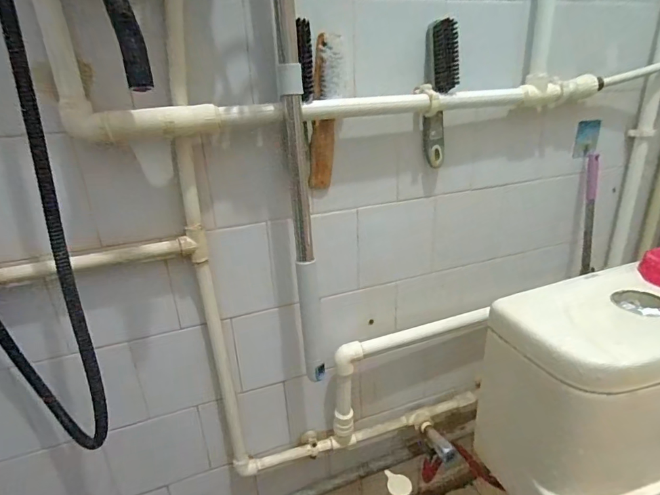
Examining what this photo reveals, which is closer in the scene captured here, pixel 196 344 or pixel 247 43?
pixel 247 43

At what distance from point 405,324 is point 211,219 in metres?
0.416

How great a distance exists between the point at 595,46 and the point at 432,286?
53.8 cm

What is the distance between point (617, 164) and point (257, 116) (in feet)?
2.531

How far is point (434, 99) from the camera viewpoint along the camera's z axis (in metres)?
0.593

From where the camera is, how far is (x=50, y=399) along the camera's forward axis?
536mm

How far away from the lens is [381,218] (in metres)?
0.689

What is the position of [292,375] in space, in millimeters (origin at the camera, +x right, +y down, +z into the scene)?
(-67, 230, 721)

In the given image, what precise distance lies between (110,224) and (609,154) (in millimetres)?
938

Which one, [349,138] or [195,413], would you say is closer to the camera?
[349,138]

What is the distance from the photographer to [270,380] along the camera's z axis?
27.88 inches

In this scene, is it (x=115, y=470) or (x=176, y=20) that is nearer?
(x=176, y=20)

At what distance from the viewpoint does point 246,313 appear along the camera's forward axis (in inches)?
25.61

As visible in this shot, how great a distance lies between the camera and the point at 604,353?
0.469 m

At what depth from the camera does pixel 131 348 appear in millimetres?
598

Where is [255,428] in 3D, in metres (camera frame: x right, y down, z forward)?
(-0.135, 0.329, 0.730)

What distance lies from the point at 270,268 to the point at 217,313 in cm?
10.5

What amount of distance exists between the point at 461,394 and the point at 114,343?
670 mm

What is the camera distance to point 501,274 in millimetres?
822

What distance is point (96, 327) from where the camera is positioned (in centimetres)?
56.0

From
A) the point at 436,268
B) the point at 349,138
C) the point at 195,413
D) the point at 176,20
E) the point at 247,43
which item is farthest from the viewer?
the point at 436,268

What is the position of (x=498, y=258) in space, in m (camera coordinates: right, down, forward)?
(0.338, 0.021, 0.808)

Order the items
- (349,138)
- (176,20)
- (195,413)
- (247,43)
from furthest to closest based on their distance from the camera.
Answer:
(195,413) > (349,138) > (247,43) > (176,20)
